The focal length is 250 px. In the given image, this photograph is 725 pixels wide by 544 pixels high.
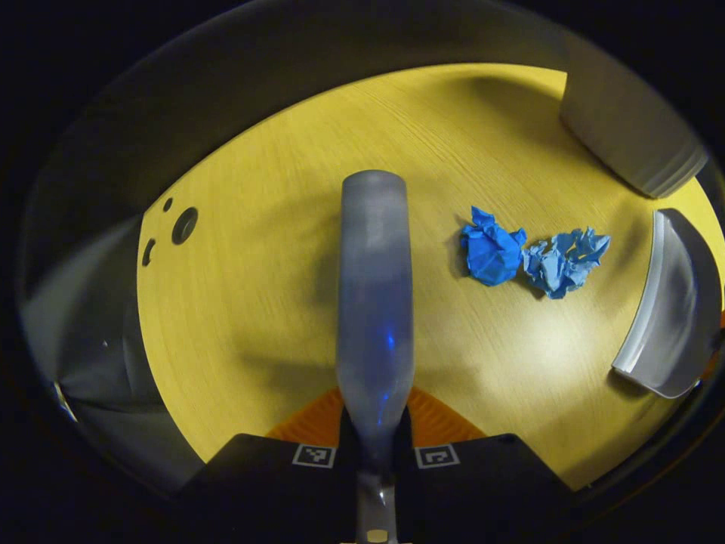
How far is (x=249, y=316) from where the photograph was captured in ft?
0.577

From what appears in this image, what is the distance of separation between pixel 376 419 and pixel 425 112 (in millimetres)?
297

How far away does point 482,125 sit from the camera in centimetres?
18.1

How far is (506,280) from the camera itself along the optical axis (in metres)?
0.139

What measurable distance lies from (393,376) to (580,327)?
5.62 inches

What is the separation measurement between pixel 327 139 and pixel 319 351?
0.730 feet

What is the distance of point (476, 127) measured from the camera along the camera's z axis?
0.593ft

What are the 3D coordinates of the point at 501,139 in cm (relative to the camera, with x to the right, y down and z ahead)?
(13.2, -14.7, 17.1)

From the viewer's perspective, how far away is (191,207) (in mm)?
237

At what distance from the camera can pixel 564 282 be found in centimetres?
11.2

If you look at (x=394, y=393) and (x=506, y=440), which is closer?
(x=506, y=440)

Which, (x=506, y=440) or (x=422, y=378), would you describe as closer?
(x=506, y=440)

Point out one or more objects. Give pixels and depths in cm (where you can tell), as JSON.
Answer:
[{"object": "grey dustpan", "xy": [675, 317]}, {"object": "yellow desktop", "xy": [256, 302], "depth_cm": 17.8}, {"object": "bin", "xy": [626, 136]}, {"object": "small grey broom", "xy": [374, 302], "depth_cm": 10.3}]

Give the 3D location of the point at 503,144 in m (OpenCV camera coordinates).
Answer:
(0.130, -0.138, 0.170)

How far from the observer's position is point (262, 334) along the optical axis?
16.9cm

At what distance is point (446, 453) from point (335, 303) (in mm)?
124

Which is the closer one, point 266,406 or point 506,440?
point 506,440

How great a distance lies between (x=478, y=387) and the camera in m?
0.125
